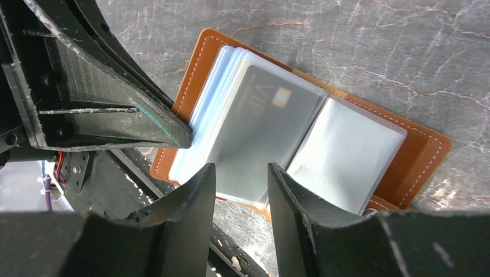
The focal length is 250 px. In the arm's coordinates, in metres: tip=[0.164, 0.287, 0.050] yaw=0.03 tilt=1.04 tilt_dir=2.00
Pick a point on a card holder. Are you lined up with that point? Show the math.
Card holder: pixel (426, 146)
Where the gripper would land, going straight down: (252, 166)
Offset right in the picture ≈ 0.092 m
Offset up in the picture ≈ 0.012 m
Picture right, in the arm's axes = (cos(yaw), sin(yaw)) = (cos(0.03), sin(0.03)) = (1.000, 0.030)
Picture up, in the arm's axes = (-sin(yaw), cos(yaw)) = (-0.030, 1.000)
Move = offset right × picture right + offset up × picture up = 0.092 × (1.000, 0.030) + 0.012 × (-0.030, 1.000) = (0.092, 0.015) m
Goal = tip + move = (0.164, 0.287) + (0.092, 0.015) = (0.256, 0.302) m
Length of the move = √(0.092² + 0.015²) = 0.093 m
Lined up (within 0.02 m)? 0.093 ≥ 0.02, so no
